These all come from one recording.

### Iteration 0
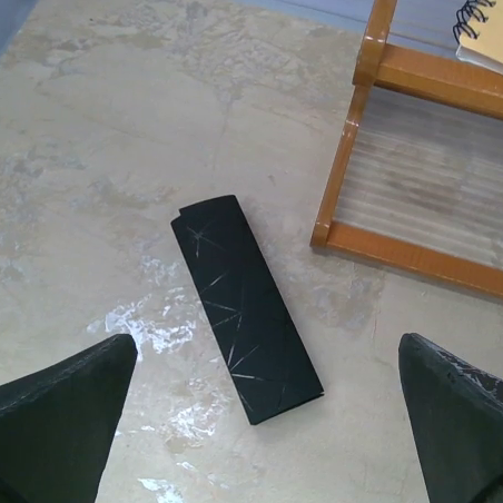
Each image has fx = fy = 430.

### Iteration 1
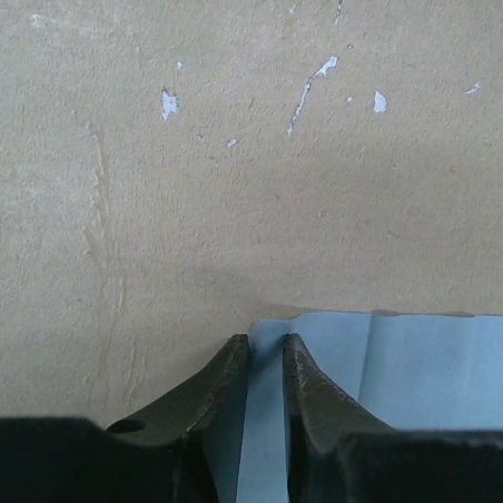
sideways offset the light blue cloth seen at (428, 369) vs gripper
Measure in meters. 0.063 to the right
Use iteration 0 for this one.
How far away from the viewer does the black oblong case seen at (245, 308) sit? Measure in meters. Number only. 0.296
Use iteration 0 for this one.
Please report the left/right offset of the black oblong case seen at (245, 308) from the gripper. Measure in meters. 0.021 to the left
